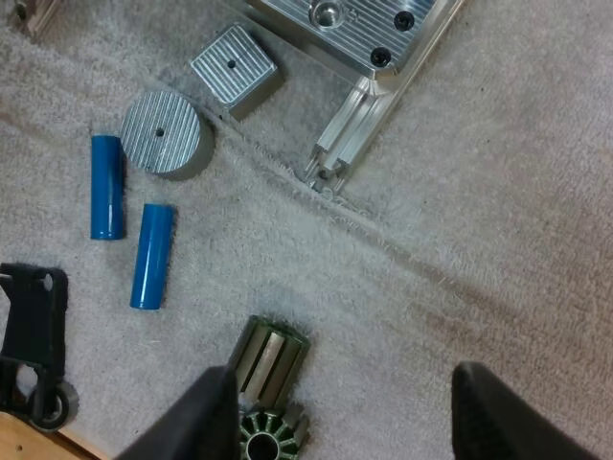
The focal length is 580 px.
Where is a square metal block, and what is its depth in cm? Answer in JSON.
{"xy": [235, 67], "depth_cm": 33.8}
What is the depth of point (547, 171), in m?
0.342
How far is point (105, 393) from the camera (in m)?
0.365
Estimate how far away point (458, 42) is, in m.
0.351
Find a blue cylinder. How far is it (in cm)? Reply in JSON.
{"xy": [156, 225], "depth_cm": 35.1}
